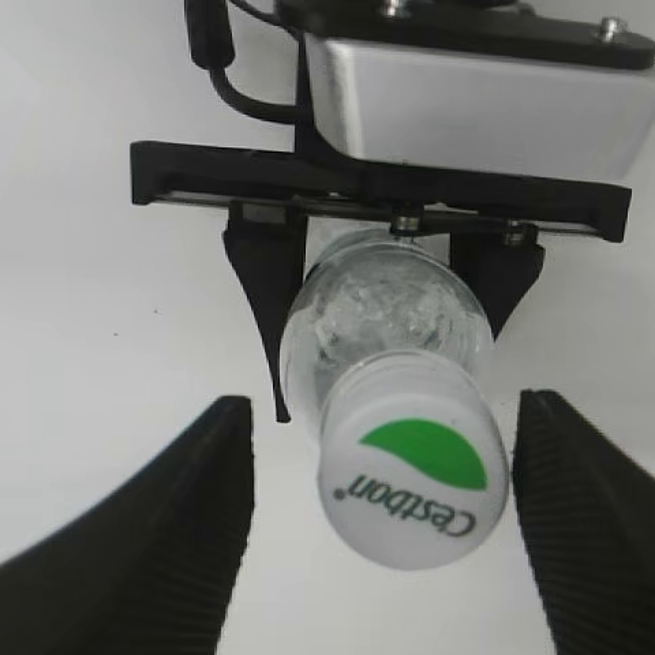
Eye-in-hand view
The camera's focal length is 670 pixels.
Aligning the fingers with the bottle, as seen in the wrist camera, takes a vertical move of 1.8 cm up.
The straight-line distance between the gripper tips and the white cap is 2.2 cm.
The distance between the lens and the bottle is 11.4 cm.
